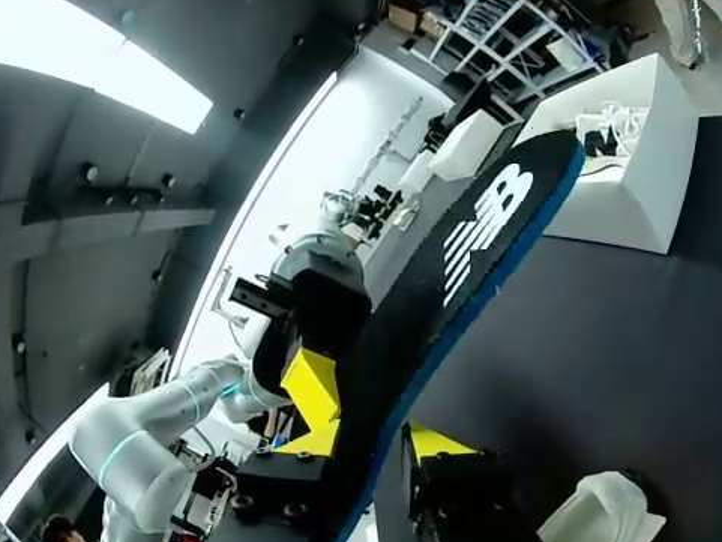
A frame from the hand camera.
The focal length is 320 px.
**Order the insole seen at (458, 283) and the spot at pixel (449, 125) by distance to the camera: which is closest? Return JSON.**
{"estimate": "insole seen at (458, 283)"}

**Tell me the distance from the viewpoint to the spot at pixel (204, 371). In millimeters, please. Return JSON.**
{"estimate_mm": 571}

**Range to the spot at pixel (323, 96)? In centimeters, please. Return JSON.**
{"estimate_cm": 424.5}

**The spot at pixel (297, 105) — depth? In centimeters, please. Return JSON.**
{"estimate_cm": 424.4}

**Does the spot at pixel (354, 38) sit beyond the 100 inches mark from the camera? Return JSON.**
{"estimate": true}

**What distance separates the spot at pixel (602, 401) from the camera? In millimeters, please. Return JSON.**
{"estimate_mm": 267}

